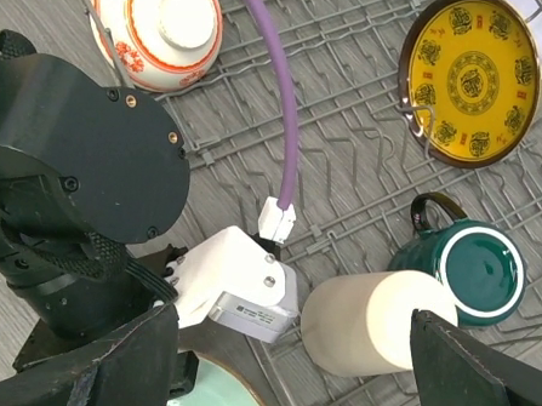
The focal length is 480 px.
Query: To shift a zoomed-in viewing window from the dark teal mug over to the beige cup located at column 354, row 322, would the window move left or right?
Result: left
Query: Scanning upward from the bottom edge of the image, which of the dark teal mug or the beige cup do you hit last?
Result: the dark teal mug
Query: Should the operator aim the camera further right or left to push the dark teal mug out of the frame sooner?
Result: left
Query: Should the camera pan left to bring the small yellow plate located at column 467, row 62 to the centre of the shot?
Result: no
